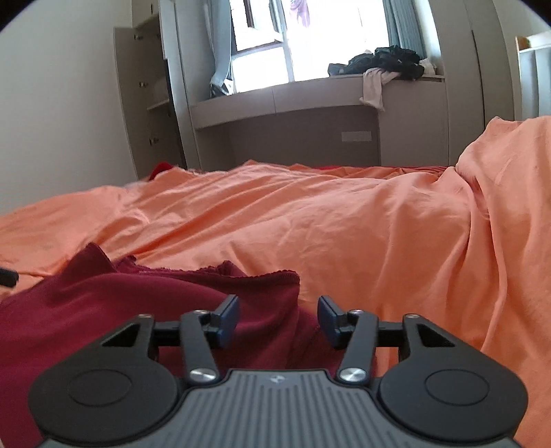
camera depth of the spot at (368,64): 1.28 metres
sensor-to-spot at (82,204) distance: 0.78 metres
depth to the spot at (171,263): 0.30 metres
more distant: the spot at (93,124) or the spot at (241,126): The spot at (241,126)
larger camera distance the spot at (220,140) or the spot at (408,68): The spot at (220,140)
Euclidean the spot at (368,64)–the spot at (82,204): 1.72 metres
